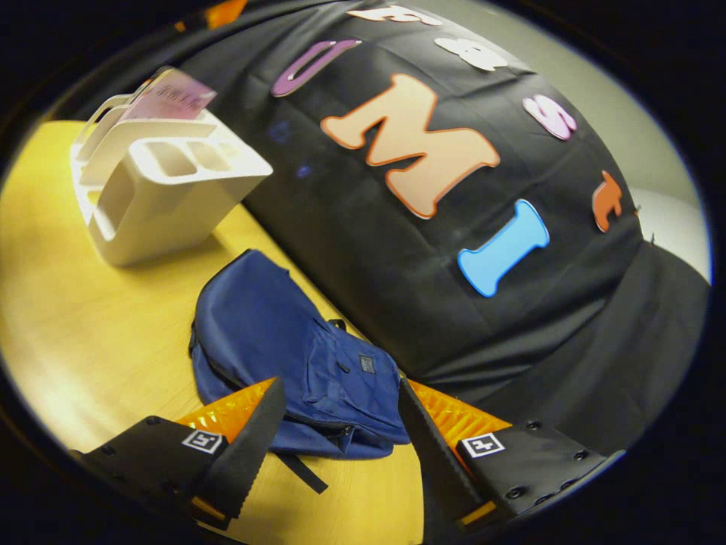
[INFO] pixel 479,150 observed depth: 488 millimetres.
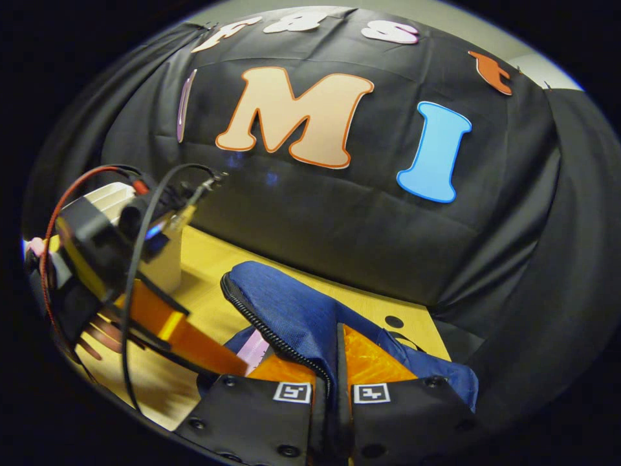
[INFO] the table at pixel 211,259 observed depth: 531 millimetres.
